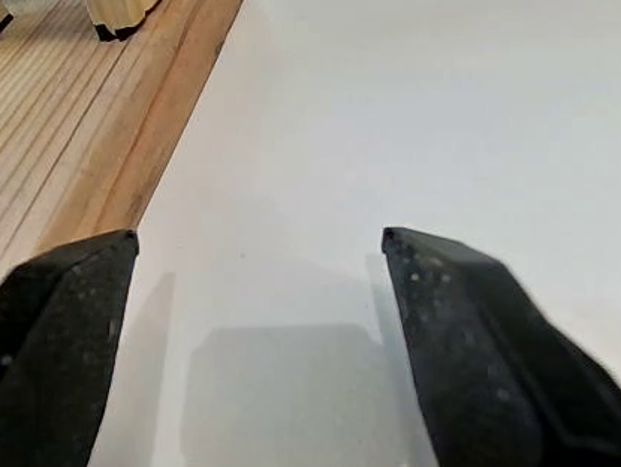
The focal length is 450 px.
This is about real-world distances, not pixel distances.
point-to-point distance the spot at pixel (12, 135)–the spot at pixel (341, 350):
13.5 cm
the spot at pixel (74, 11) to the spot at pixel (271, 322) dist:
18.4 cm
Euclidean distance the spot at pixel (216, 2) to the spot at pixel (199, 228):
11.0 cm
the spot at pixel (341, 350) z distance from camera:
10.4 cm
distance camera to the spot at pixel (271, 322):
11.1 cm
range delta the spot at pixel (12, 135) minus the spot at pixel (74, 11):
-5.0 cm
